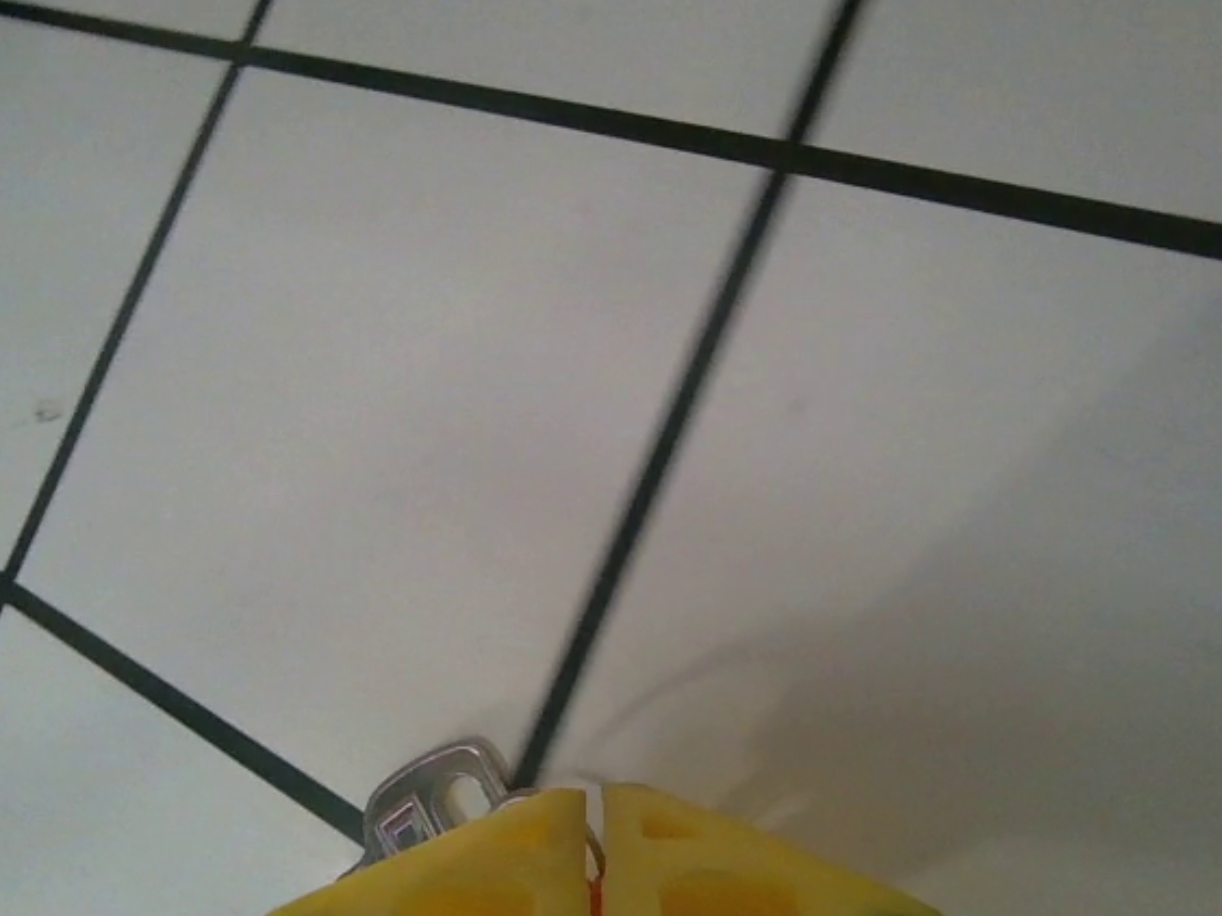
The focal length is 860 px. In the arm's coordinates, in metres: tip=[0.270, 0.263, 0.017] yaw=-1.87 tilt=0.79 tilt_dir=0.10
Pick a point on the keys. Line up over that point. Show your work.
Keys: pixel (430, 797)
Where the gripper would land: (617, 826)
Error right in the image ~ -0.025 m
Error up in the image ~ 0.003 m
Image right, in the arm's axes = (cos(yaw), sin(yaw)) = (cos(-1.87), sin(-1.87)) = (-0.295, -0.956)
Image up, in the arm's axes = (-sin(yaw), cos(yaw)) = (0.956, -0.295)
Move = error right * image right + error up * image up = -0.025 * (-0.295, -0.956) + 0.003 * (0.956, -0.295) = (0.010, 0.023) m
Target = tip + move = (0.270, 0.263) + (0.010, 0.023) = (0.280, 0.286) m
Length of the move = sqrt(0.010**2 + 0.023**2) = 0.025 m
Lined up to begin with (within 0.02 m)? 0.025 >= 0.02, so no
